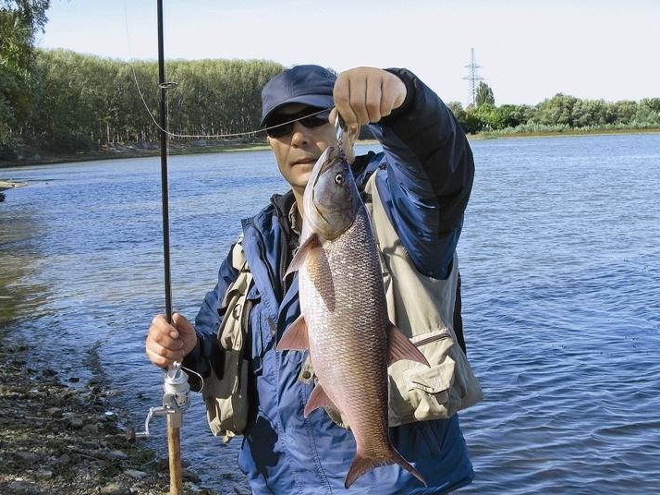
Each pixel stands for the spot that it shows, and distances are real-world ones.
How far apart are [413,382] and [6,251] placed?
23.6 metres

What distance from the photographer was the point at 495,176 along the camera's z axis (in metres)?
48.1

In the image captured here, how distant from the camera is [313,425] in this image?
280cm

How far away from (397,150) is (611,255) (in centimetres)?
1829

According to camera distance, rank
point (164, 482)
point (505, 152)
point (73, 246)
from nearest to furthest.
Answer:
point (164, 482) → point (73, 246) → point (505, 152)

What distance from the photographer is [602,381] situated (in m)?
10.5

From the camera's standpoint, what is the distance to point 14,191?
5126 cm

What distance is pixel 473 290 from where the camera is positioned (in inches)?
644

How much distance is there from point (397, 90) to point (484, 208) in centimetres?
2931

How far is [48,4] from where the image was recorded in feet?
93.1

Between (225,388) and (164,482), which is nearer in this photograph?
(225,388)

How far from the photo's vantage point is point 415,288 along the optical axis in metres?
2.70

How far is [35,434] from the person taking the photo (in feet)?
24.8

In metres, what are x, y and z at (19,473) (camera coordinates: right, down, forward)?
(-2.41, 1.76, 6.35)

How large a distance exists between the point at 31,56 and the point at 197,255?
41.5 feet

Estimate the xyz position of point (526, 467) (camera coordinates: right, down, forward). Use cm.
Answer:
(184, 207, 797)

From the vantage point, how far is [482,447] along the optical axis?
27.8ft

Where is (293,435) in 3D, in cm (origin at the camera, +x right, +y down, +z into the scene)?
(-12, 64, 286)

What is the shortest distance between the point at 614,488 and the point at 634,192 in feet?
94.4

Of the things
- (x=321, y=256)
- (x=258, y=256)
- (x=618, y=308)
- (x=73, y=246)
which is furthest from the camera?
(x=73, y=246)

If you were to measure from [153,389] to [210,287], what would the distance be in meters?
6.49

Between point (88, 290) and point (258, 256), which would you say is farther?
point (88, 290)

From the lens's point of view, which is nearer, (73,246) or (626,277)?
(626,277)
